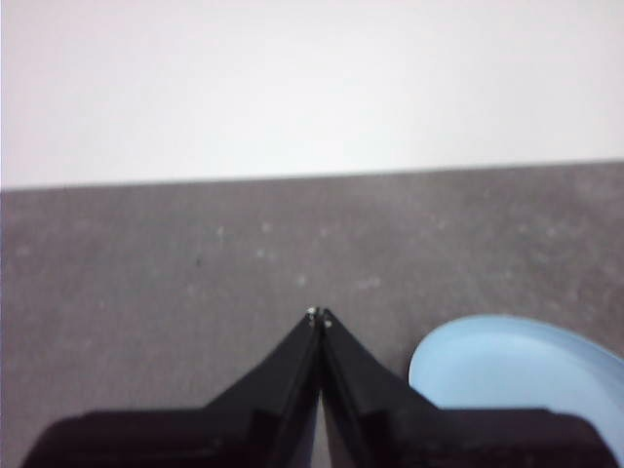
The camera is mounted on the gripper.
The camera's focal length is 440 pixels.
camera-nearest of point [525, 277] and point [478, 214]: point [525, 277]
depth to point [55, 273] (centimetres): 50.1
point [69, 73] distance from viewpoint (centimetres): 64.8
